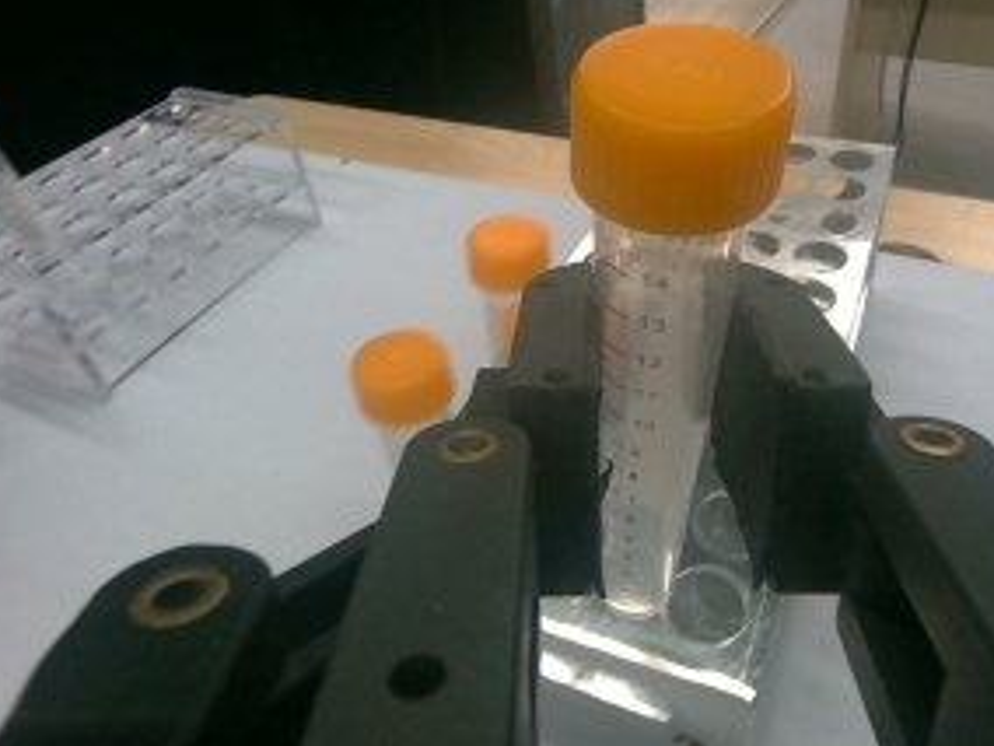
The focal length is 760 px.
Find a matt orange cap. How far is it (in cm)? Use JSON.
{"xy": [680, 85], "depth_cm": 5.8}
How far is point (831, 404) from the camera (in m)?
0.08
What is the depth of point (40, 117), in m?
0.86
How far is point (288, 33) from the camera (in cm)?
121.0
